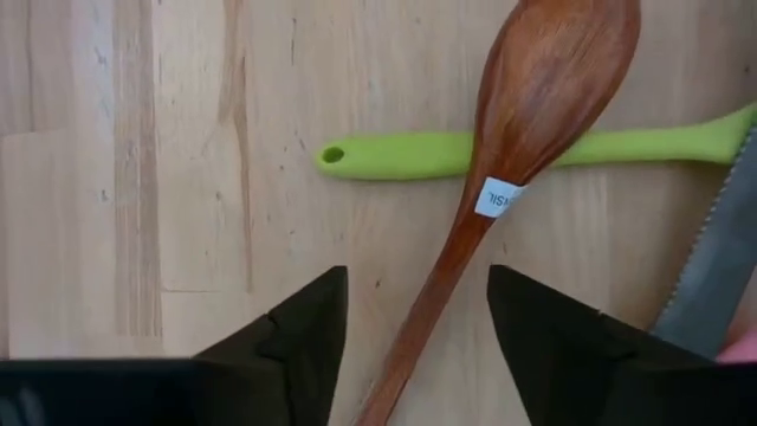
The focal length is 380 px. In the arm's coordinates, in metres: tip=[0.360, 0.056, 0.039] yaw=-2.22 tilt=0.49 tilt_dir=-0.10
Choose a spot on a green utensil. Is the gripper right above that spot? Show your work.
Green utensil: pixel (402, 155)
Going straight down, the gripper lands at: (430, 272)
Error right in the image ≈ -0.009 m
Error up in the image ≈ 0.042 m
Image right, in the arm's axes = (cos(yaw), sin(yaw)) = (cos(-2.22), sin(-2.22)) = (-0.605, -0.797)
Image up, in the arm's axes = (-sin(yaw), cos(yaw)) = (0.797, -0.605)
Move = error right × image right + error up × image up = -0.009 × (-0.605, -0.797) + 0.042 × (0.797, -0.605) = (0.039, -0.018) m
Goal = tip + move = (0.360, 0.056) + (0.039, -0.018) = (0.399, 0.038) m
Distance to move = √(0.039² + (-0.018)²) = 0.043 m
Lined up (within 0.02 m)? 0.043 ≥ 0.02, so no
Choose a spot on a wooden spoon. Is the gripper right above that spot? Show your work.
Wooden spoon: pixel (550, 83)
Going straight down, the gripper lands at: (430, 272)
Error right in the image ≈ 0.038 m
Error up in the image ≈ 0.058 m
Image right, in the arm's axes = (cos(yaw), sin(yaw)) = (cos(-2.22), sin(-2.22)) = (-0.605, -0.797)
Image up, in the arm's axes = (-sin(yaw), cos(yaw)) = (0.797, -0.605)
Move = error right × image right + error up × image up = 0.038 × (-0.605, -0.797) + 0.058 × (0.797, -0.605) = (0.023, -0.065) m
Goal = tip + move = (0.360, 0.056) + (0.023, -0.065) = (0.383, -0.009) m
Distance to move = √(0.023² + (-0.065)²) = 0.069 m
Lined up (within 0.02 m)? 0.069 ≥ 0.02, so no
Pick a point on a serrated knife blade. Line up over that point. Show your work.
Serrated knife blade: pixel (710, 260)
Going straight down, the gripper lands at: (430, 272)
Error right in the image ≈ 0.084 m
Error up in the image ≈ 0.006 m
Image right, in the arm's axes = (cos(yaw), sin(yaw)) = (cos(-2.22), sin(-2.22)) = (-0.605, -0.797)
Image up, in the arm's axes = (-sin(yaw), cos(yaw)) = (0.797, -0.605)
Move = error right × image right + error up × image up = 0.084 × (-0.605, -0.797) + 0.006 × (0.797, -0.605) = (-0.046, -0.071) m
Goal = tip + move = (0.360, 0.056) + (-0.046, -0.071) = (0.314, -0.015) m
Distance to move = √((-0.046)² + (-0.071)²) = 0.085 m
Lined up before moving (within 0.02 m)? 0.085 ≥ 0.02, so no
